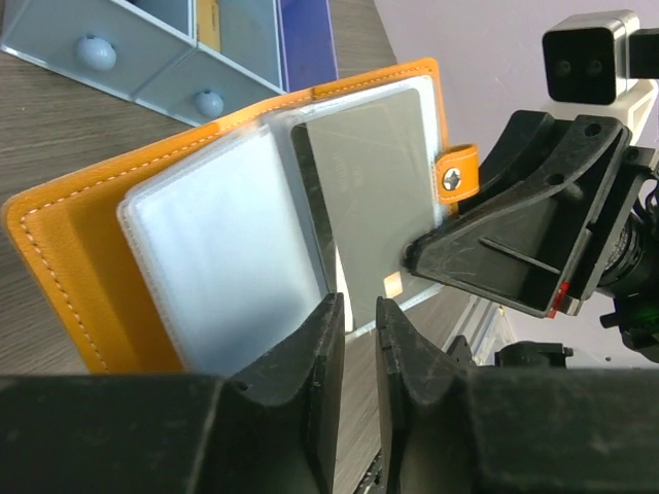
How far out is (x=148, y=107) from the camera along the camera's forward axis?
1.047ft

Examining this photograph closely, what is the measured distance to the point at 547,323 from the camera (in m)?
0.76

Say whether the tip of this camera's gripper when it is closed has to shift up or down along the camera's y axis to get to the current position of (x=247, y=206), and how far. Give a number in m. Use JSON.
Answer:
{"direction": "up", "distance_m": 0.030}

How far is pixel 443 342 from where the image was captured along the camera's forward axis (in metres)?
0.59

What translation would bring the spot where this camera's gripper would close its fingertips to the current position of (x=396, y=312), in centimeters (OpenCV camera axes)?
(0.9, -0.1, -3.0)

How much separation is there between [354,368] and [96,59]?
31.6cm

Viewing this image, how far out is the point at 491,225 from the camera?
18.9cm

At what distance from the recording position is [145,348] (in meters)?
0.12

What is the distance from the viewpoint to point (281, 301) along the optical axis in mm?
141

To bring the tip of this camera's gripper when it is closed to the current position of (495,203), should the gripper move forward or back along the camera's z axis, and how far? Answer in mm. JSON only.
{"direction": "forward", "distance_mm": 41}

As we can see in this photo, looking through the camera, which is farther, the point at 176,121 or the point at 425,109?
the point at 176,121

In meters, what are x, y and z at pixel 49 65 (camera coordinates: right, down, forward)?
(-0.162, -0.106, 0.271)

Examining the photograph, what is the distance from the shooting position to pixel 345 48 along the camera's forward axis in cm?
57.9

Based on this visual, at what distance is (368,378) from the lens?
1.425 feet

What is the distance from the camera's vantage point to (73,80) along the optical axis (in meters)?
0.28

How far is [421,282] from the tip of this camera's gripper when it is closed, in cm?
5.1

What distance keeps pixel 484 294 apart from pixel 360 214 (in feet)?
0.25

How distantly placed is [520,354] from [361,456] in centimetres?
20.4

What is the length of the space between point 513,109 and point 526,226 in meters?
0.54

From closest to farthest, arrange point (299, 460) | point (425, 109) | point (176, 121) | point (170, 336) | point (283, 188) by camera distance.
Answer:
point (299, 460), point (170, 336), point (283, 188), point (425, 109), point (176, 121)

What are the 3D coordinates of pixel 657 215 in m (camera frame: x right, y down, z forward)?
(0.194, -0.019, 0.246)

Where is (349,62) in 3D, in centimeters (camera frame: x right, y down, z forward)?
(2.7, -24.0, 57.6)

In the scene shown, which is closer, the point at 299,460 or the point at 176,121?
the point at 299,460

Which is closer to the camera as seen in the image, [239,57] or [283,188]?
[283,188]

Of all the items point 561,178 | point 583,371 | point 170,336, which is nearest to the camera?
point 583,371

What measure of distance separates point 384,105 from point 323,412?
10.3 centimetres

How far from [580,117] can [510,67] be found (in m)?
0.50
